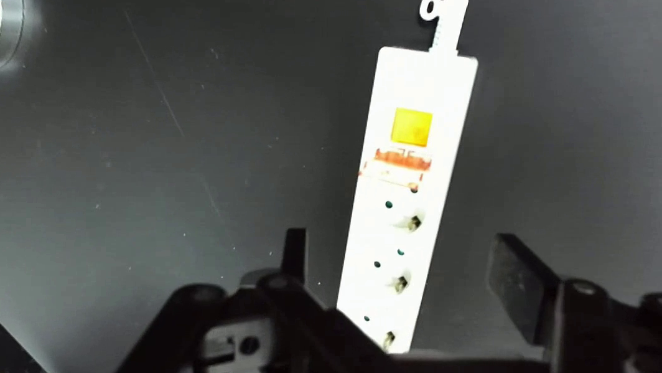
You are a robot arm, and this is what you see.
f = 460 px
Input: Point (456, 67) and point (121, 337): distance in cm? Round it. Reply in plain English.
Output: roughly 42 cm
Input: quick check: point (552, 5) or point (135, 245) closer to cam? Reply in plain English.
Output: Going with point (552, 5).
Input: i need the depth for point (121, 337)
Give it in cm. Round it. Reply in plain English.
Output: Maybe 46 cm.
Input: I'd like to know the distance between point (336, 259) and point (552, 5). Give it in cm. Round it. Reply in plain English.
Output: It comes to 21 cm.
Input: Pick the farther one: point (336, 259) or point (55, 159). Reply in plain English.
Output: Point (55, 159) is further away.
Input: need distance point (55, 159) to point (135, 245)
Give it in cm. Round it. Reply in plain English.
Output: The distance is about 12 cm.
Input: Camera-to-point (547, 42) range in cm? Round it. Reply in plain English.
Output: Somewhere near 25 cm.
